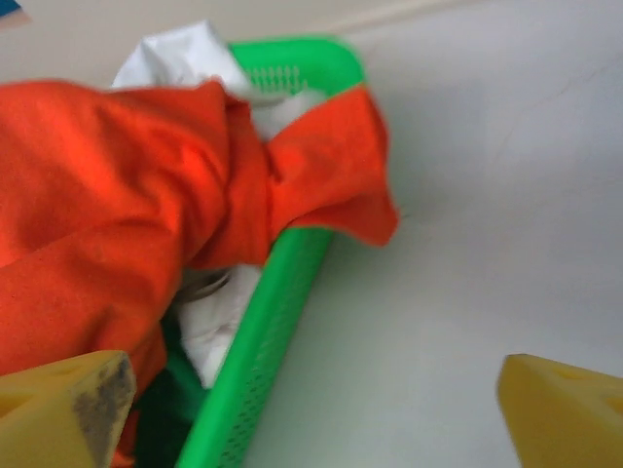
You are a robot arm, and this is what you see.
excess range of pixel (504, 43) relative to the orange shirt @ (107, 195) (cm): 15.9
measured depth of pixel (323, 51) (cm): 26.1
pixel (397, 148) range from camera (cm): 31.3
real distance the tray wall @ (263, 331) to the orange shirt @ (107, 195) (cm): 9.3
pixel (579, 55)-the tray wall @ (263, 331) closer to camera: tray wall @ (263, 331)
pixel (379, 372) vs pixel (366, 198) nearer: pixel (366, 198)
